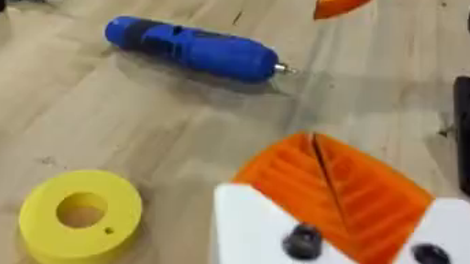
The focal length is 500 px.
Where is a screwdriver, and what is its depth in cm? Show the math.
Position in the image: (191, 49)
Edges: (104, 30), (287, 69)
Apparent size = √((287 - 104)² + (69 - 30)²) = 187 px
Real size ≈ 21.9 cm
Depth = focal length · real size / apparent size = 500 · 21.9 / 187 = 58.6 cm
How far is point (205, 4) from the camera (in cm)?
72.6
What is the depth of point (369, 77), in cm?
56.8
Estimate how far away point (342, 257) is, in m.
0.107
